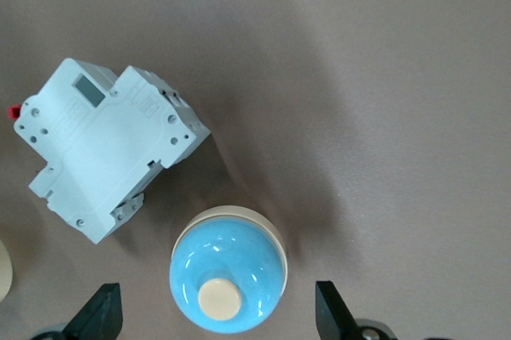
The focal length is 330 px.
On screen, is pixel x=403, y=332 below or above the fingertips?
below
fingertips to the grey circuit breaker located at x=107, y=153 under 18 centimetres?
yes
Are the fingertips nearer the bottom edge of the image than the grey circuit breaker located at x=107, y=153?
yes
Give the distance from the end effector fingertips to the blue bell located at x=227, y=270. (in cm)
2.0 centimetres
